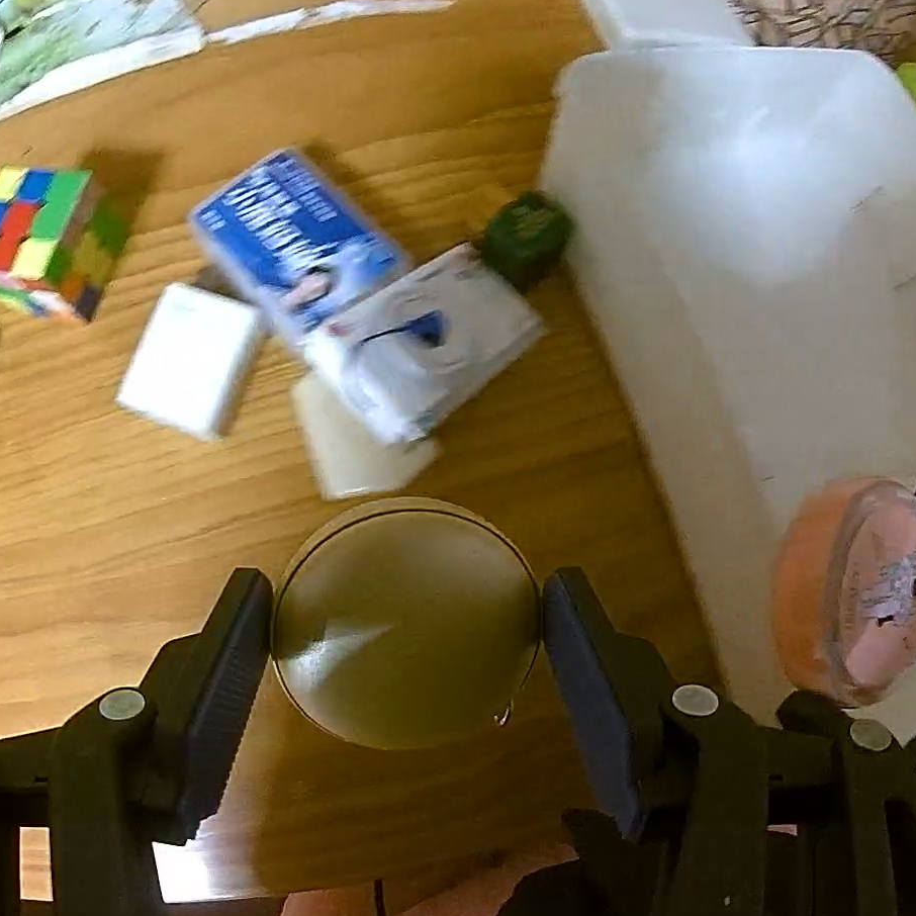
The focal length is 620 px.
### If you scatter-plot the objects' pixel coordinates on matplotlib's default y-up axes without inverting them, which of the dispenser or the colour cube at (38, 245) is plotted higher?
the dispenser

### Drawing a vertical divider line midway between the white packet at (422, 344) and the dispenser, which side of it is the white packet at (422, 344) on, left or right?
left

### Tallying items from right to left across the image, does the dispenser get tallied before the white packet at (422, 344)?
yes

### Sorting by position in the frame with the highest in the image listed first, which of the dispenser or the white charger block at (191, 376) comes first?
the white charger block

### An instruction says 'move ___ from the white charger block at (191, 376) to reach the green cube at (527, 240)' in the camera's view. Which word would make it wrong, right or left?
left

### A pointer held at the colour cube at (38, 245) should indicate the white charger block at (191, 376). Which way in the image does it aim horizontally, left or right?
right

